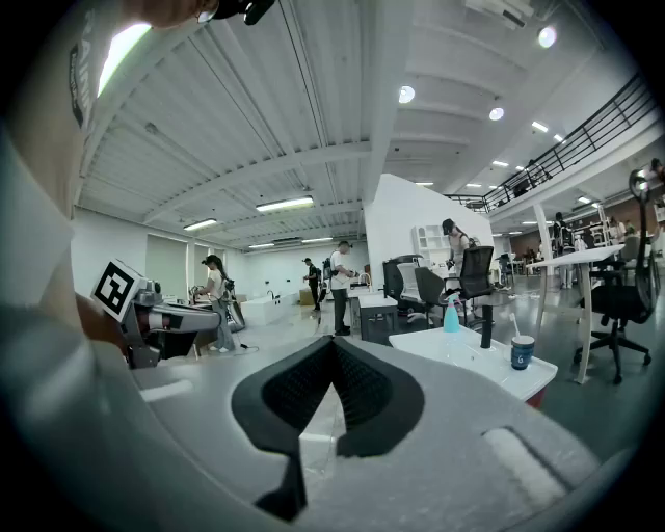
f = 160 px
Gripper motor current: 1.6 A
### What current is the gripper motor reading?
1.6 A

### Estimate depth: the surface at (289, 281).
5.22 meters

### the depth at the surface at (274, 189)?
2.81 meters

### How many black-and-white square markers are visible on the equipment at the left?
One

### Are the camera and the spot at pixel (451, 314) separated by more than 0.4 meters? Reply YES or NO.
YES

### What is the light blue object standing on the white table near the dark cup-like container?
It is a spray bottle.

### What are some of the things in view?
There are gripper jaws, office chairs, tables, people, a spray bottle, ceiling lights and an upper-level railing.

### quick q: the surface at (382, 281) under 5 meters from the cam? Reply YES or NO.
YES

